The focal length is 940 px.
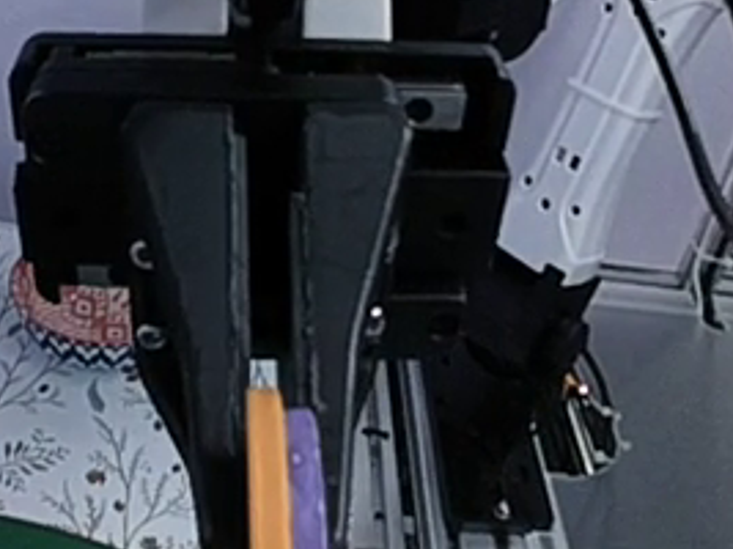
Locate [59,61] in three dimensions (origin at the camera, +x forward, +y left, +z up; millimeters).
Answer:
(164, 57, 39)

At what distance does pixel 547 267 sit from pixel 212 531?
0.417 metres

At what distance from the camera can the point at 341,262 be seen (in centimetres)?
14.6

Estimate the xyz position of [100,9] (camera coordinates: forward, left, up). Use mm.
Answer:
(672, 203, 200)

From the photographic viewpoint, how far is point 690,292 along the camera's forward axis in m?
0.839

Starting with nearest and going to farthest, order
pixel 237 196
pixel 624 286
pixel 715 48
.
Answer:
pixel 237 196 < pixel 715 48 < pixel 624 286

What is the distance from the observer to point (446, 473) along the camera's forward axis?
59.3 cm

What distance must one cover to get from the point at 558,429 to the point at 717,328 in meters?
0.246

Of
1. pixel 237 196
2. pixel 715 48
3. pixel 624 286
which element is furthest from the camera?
pixel 624 286

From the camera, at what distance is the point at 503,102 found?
188 millimetres

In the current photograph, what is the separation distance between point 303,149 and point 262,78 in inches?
0.79

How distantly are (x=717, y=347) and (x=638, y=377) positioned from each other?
10.8cm

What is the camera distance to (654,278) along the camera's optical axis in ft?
2.766

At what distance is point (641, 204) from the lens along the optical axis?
2.649 feet

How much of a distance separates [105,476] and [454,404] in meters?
0.227

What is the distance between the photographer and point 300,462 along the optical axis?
10.2 cm

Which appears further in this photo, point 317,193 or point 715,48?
point 715,48

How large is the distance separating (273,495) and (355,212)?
0.214 feet

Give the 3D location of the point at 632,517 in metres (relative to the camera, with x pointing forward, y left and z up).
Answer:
(0.596, -0.176, -0.164)

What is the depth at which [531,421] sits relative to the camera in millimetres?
610

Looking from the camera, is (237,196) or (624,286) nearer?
(237,196)

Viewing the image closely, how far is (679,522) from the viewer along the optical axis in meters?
0.601
